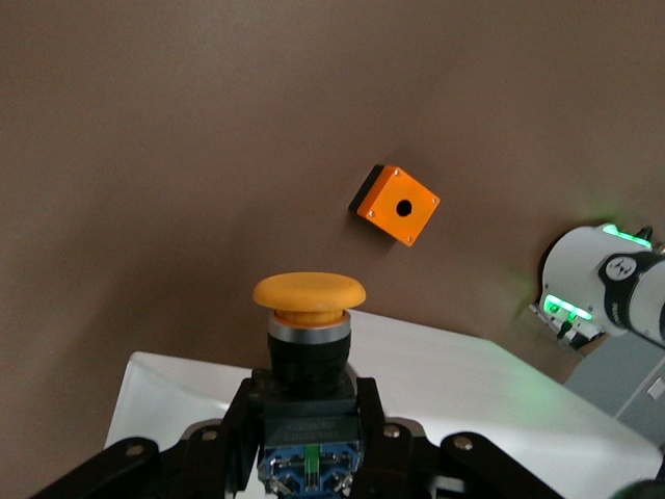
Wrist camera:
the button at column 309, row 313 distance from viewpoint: 13.7 cm.
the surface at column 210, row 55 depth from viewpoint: 43.9 cm.
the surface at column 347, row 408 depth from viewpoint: 13.6 cm.
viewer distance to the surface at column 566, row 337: 71.4 cm.
